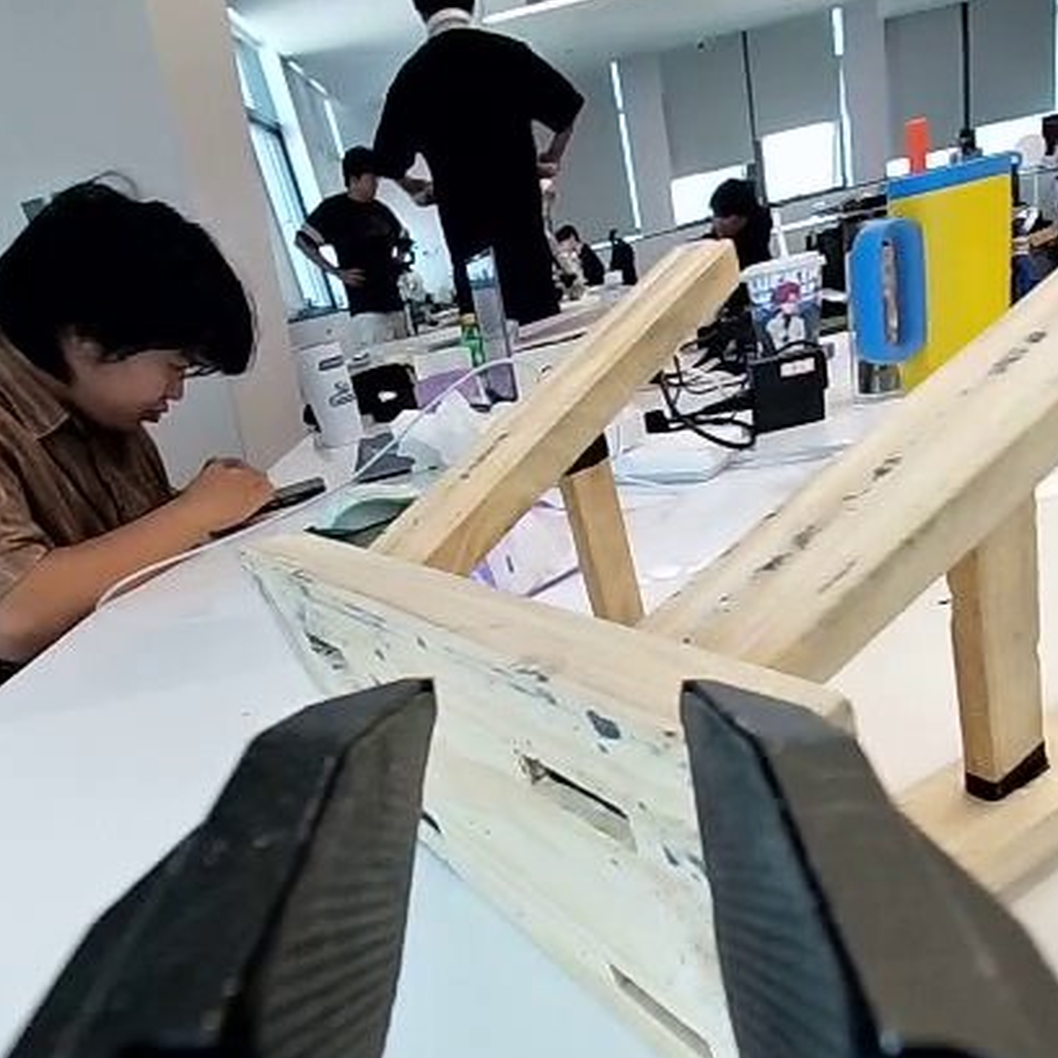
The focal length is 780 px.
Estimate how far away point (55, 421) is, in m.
0.902
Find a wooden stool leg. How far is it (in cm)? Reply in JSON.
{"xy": [994, 579], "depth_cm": 20.1}
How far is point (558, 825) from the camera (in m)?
0.170
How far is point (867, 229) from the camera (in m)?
0.575
